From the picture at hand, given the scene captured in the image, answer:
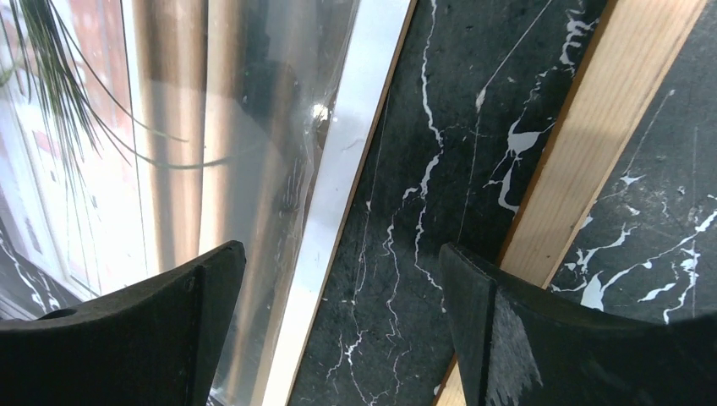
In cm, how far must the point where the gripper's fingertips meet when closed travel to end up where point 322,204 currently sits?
2.6

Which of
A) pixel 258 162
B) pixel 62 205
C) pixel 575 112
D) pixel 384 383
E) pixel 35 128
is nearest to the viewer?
pixel 575 112

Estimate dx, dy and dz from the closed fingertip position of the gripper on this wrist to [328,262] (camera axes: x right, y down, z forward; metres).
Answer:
(-0.007, 0.010, 0.030)

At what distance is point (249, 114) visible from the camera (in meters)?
0.161

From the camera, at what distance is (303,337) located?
0.217 metres

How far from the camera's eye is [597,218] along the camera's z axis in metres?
0.122

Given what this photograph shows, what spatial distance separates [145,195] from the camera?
8.77 inches

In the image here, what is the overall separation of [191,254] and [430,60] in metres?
0.185

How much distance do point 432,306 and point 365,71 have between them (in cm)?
10.6

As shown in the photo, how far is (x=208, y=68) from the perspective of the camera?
160 mm

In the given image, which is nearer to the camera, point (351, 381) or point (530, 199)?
point (530, 199)

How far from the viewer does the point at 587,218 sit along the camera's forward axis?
0.405 ft

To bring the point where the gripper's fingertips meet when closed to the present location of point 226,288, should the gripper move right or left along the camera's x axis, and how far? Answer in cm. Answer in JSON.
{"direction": "left", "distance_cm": 3.9}

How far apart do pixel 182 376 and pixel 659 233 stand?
0.487 feet

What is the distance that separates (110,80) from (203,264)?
0.464ft

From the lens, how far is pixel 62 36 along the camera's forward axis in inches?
7.57

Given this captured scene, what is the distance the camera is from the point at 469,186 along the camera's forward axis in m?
0.136

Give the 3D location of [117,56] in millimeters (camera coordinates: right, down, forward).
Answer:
(-120, -75, 181)

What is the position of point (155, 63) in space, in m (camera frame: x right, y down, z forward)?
(-0.096, -0.068, 0.172)

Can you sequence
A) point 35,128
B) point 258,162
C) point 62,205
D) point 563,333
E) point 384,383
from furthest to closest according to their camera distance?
point 62,205
point 35,128
point 384,383
point 258,162
point 563,333

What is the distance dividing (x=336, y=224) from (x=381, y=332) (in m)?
0.066

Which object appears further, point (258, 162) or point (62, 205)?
point (62, 205)

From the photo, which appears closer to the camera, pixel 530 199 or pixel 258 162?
pixel 530 199

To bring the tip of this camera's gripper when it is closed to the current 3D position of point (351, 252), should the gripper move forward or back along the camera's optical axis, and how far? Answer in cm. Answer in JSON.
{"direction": "forward", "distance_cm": 2.6}

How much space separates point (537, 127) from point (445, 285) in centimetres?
6.6

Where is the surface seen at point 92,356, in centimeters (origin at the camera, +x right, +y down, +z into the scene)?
(-4.7, 2.6, 6.4)

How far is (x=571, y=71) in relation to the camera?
10.7 centimetres
